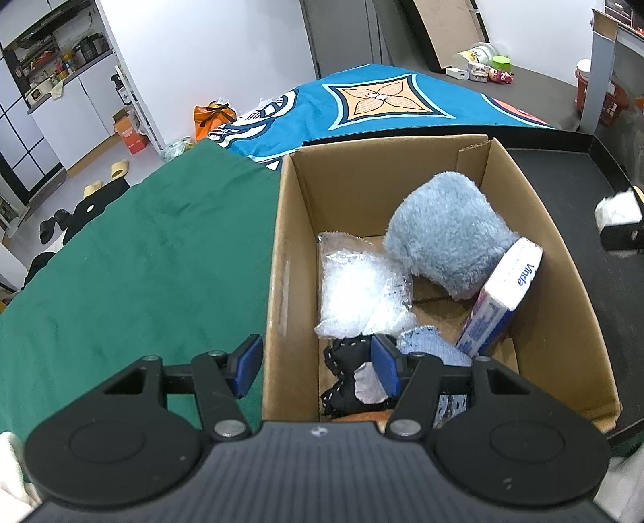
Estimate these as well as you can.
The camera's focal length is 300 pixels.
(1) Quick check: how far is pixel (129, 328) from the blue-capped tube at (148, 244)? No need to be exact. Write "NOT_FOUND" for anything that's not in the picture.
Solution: NOT_FOUND
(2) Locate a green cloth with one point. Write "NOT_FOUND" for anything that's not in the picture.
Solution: (141, 256)
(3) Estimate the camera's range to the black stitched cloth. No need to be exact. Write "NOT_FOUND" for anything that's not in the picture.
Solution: 16 cm.
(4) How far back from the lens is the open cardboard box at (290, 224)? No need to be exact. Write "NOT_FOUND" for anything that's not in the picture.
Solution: 17 cm.
